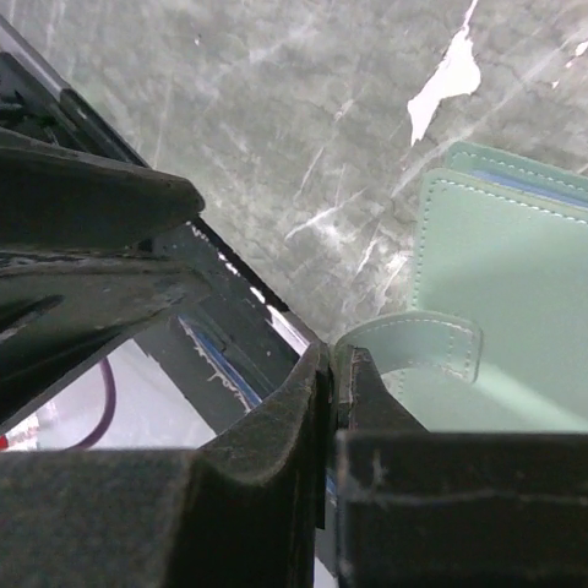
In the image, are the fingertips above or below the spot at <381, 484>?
above
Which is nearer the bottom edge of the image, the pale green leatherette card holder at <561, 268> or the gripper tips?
the gripper tips
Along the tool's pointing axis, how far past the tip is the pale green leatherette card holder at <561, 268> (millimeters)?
14 mm
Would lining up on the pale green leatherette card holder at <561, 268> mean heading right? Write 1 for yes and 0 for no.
1
